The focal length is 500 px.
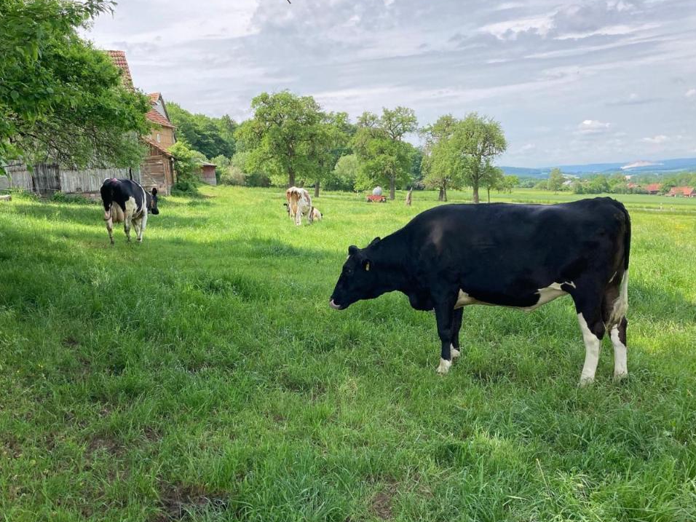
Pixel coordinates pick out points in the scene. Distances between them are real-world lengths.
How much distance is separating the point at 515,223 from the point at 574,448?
7.84ft

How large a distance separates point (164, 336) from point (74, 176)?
2155 centimetres

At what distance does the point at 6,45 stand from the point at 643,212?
5561cm

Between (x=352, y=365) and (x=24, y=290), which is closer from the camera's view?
(x=352, y=365)

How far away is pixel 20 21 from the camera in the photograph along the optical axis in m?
3.79

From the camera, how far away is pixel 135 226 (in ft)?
43.2

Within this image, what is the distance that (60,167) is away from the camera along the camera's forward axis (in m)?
22.7

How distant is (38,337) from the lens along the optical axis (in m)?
5.52

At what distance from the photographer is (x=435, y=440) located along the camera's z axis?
3996 mm

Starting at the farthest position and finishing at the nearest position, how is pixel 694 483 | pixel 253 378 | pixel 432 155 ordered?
pixel 432 155, pixel 253 378, pixel 694 483

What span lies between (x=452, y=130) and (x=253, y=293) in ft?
186

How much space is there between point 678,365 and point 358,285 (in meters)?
3.65

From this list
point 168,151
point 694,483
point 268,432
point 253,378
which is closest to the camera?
point 694,483

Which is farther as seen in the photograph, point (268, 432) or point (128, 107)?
point (128, 107)

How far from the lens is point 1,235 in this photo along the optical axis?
10.2 metres

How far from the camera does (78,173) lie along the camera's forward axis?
78.0ft

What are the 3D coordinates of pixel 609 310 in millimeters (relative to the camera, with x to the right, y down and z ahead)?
(2718, 521, 5303)

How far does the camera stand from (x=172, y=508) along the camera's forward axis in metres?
3.20

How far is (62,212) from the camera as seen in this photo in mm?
16376

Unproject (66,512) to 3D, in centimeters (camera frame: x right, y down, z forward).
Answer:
(-172, 153, 294)

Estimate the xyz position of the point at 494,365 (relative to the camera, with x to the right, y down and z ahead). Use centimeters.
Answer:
(163, 117, 562)

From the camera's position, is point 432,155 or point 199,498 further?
point 432,155

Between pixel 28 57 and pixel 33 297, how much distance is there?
13.2 feet
